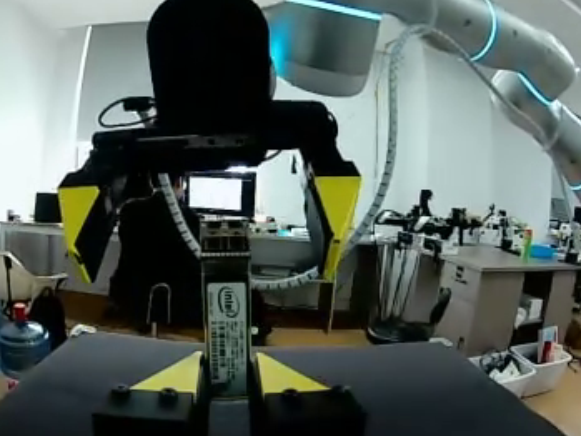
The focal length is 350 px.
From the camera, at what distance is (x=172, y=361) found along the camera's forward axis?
1.536ft

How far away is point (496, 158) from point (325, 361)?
326.2 cm

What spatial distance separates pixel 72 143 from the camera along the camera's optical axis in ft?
8.77

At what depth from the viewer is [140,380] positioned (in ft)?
1.31

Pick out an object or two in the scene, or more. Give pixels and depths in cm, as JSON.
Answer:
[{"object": "module", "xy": [227, 300], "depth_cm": 10.4}]

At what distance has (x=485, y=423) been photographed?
13.47 inches

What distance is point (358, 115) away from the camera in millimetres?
3025

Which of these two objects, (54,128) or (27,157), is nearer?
(27,157)

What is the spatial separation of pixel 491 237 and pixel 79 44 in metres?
4.16

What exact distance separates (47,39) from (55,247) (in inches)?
78.73

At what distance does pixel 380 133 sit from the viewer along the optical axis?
3.06 meters

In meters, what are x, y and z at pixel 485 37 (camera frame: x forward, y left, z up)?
(0.324, -0.237, 0.206)

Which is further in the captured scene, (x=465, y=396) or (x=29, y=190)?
(x=29, y=190)

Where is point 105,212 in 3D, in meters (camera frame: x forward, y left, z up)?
(0.136, 0.079, 0.003)

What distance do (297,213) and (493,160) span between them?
6.745 ft

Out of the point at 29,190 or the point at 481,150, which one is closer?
the point at 29,190

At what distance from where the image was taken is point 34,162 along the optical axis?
2437 millimetres

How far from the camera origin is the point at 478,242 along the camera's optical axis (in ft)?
8.97
